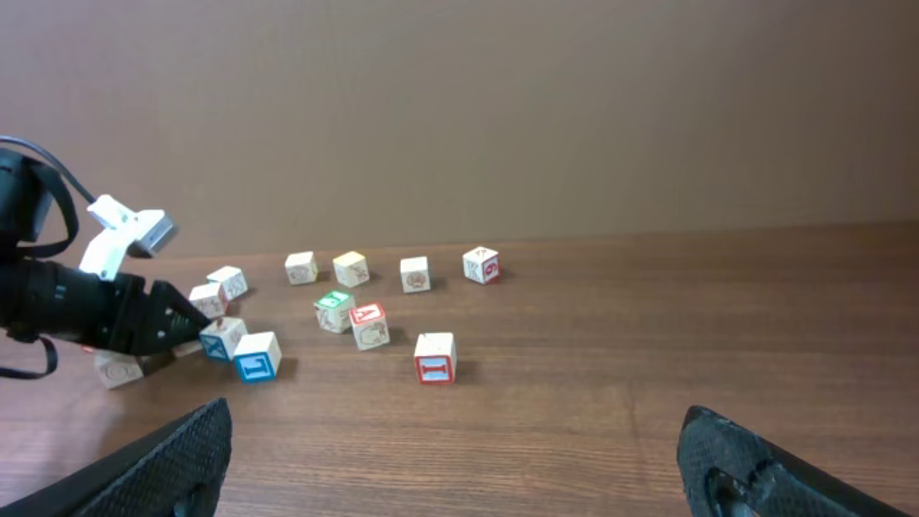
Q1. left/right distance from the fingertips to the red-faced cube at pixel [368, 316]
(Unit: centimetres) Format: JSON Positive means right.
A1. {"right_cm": -8.3}

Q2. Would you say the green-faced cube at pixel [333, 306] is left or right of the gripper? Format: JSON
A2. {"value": "left"}

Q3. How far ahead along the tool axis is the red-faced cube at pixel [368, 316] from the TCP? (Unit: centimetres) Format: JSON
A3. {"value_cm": 30.0}

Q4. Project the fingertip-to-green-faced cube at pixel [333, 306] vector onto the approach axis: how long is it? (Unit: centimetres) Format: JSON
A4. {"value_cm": 32.6}

